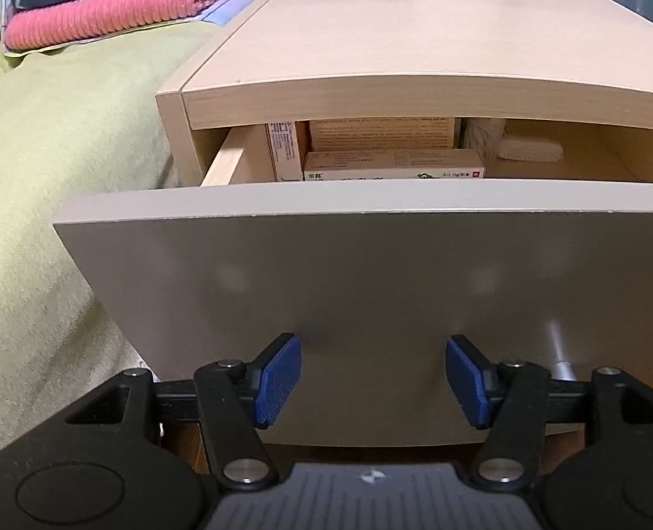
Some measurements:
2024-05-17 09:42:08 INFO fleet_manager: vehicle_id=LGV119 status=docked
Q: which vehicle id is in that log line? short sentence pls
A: The vehicle id is LGV119.
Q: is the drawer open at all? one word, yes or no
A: Yes
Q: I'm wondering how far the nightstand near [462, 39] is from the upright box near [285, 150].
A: Approx. 13.2 centimetres.
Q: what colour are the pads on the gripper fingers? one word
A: Blue
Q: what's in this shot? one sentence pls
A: A black gripper with blue pads is in front of a partly open grey-fronted drawer with small boxes inside, in a light wood cabinet next to something draped in pale green fabric.
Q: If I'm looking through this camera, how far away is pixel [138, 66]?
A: Approx. 48.3 centimetres.
